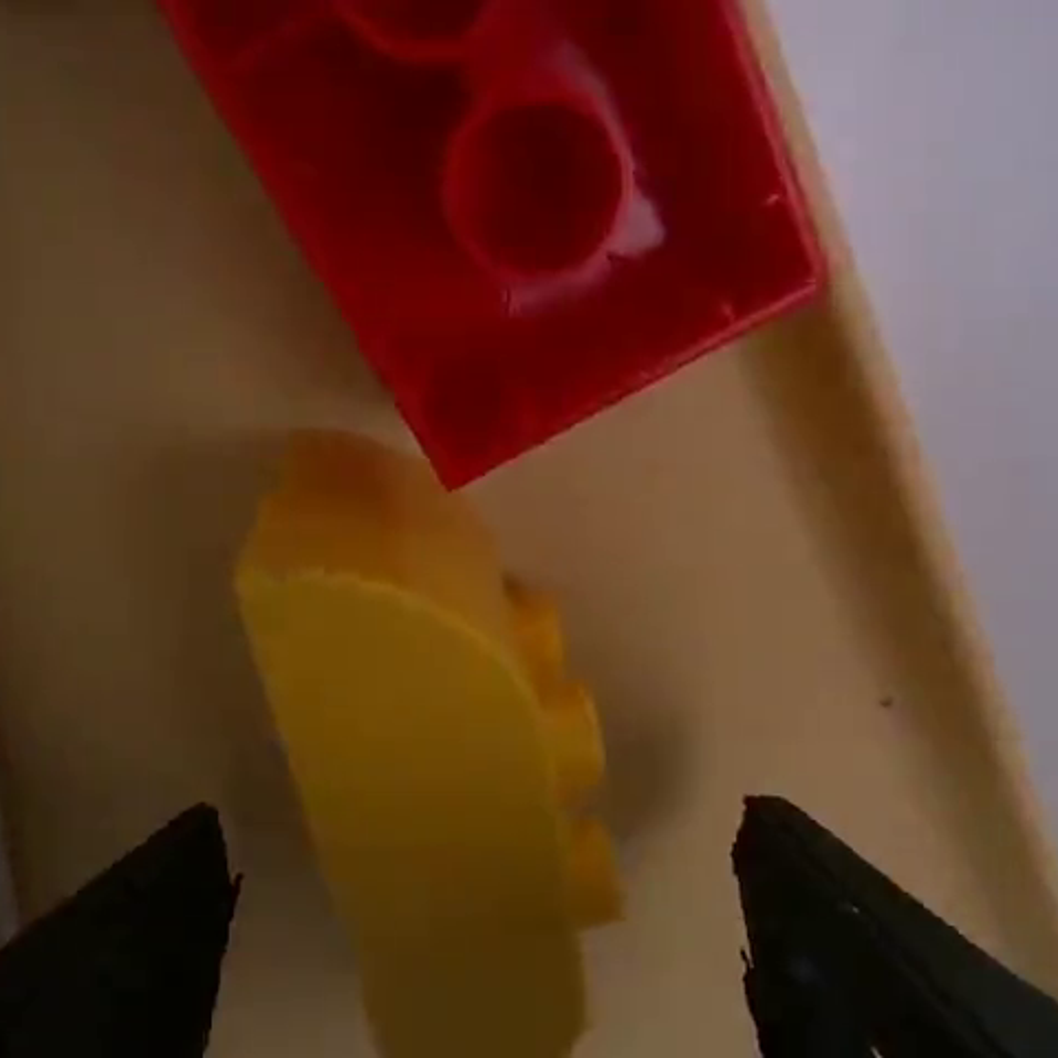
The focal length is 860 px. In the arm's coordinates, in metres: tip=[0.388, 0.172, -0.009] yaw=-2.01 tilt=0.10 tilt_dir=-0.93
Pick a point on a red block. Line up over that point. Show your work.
Red block: at (541, 199)
Going straight down, the gripper lands at: (483, 782)
Error right in the image ≈ 0.003 m
Error up in the image ≈ 0.067 m
Image right, in the arm's axes = (cos(yaw), sin(yaw)) = (cos(-2.01), sin(-2.01)) = (-0.425, -0.905)
Image up, in the arm's axes = (-sin(yaw), cos(yaw)) = (0.905, -0.425)
Move = error right × image right + error up × image up = 0.003 × (-0.425, -0.905) + 0.067 × (0.905, -0.425) = (0.059, -0.031) m
Goal = tip + move = (0.388, 0.172) + (0.059, -0.031) = (0.447, 0.141) m
Length of the move = √(0.059² + (-0.031)²) = 0.067 m
Already lined up (within 0.02 m)? 0.067 ≥ 0.02, so no
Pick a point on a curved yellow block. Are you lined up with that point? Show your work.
Curved yellow block: at (444, 743)
Going straight down, the gripper lands at: (483, 782)
Error right in the image ≈ -0.004 m
Error up in the image ≈ 0.028 m
Image right, in the arm's axes = (cos(yaw), sin(yaw)) = (cos(-2.01), sin(-2.01)) = (-0.425, -0.905)
Image up, in the arm's axes = (-sin(yaw), cos(yaw)) = (0.905, -0.425)
Move = error right × image right + error up × image up = -0.004 × (-0.425, -0.905) + 0.028 × (0.905, -0.425) = (0.027, -0.008) m
Goal = tip + move = (0.388, 0.172) + (0.027, -0.008) = (0.415, 0.164) m
Length of the move = √(0.027² + (-0.008)²) = 0.028 m
Lined up (within 0.02 m)? 0.028 ≥ 0.02, so no
